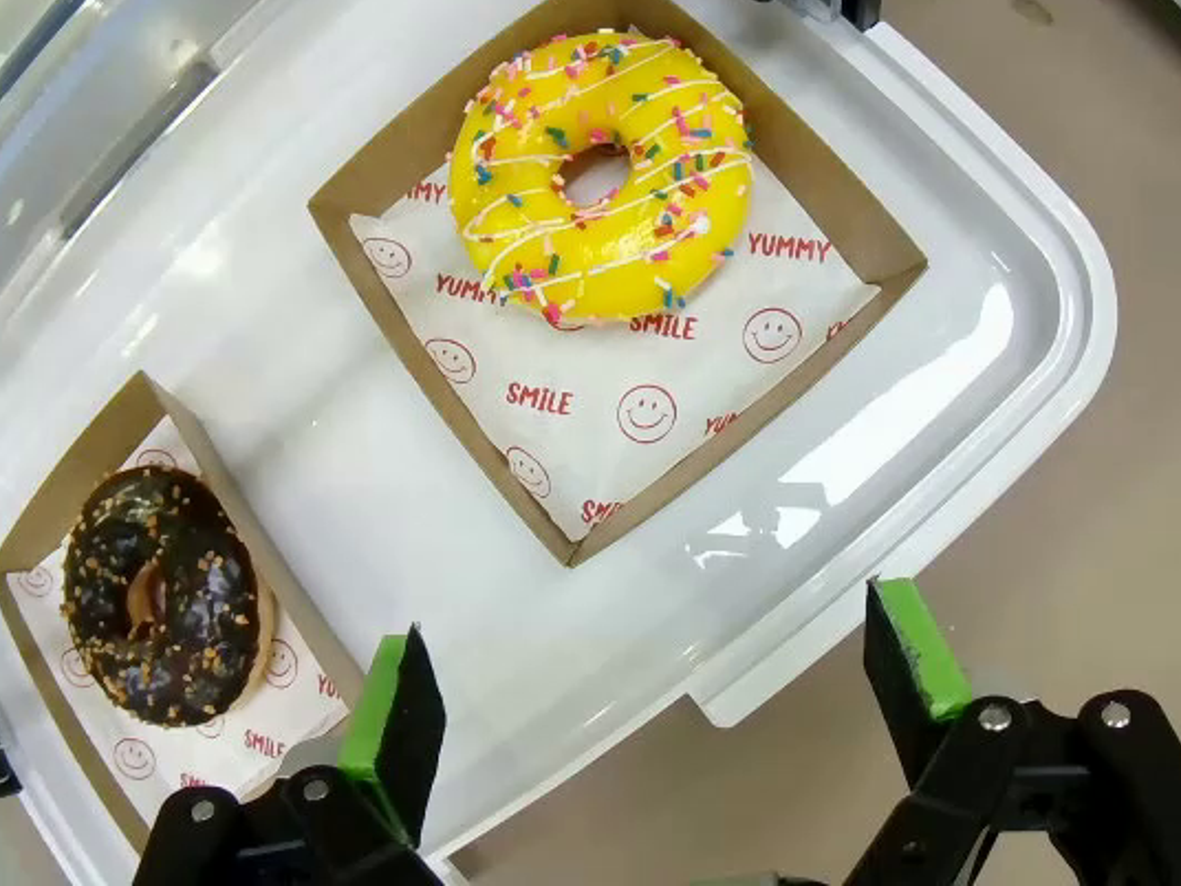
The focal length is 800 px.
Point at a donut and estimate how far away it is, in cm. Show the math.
Pixel: (626, 256)
Edges: (451, 189), (750, 161)
Apparent size = sqrt((750 - 451)**2 + (189 - 161)**2) = 300 px
Actual size ~ 8.9 cm
Depth = focal length * actual size / apparent size = 800 * 8.9 / 300 = 23.7 cm
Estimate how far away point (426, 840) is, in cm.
22.0
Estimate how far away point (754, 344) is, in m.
0.24
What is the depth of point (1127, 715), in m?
0.08
